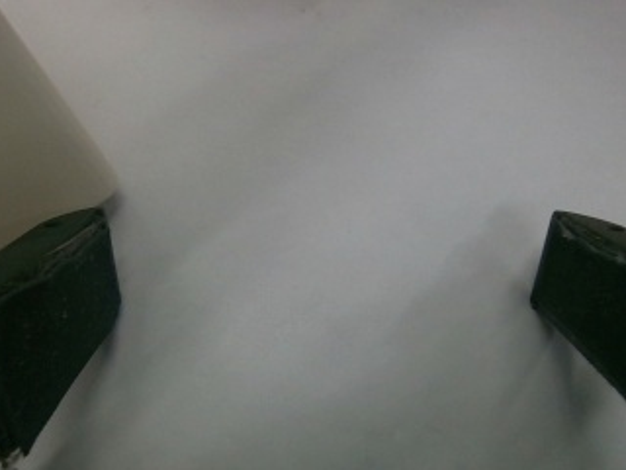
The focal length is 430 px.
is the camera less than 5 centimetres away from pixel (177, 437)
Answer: no
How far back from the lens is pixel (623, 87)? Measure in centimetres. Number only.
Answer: 12.7
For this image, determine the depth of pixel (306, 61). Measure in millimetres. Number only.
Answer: 124
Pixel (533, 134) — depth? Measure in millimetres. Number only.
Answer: 118
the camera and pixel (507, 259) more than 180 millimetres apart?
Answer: no
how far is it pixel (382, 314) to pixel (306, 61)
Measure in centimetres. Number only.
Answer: 7.6
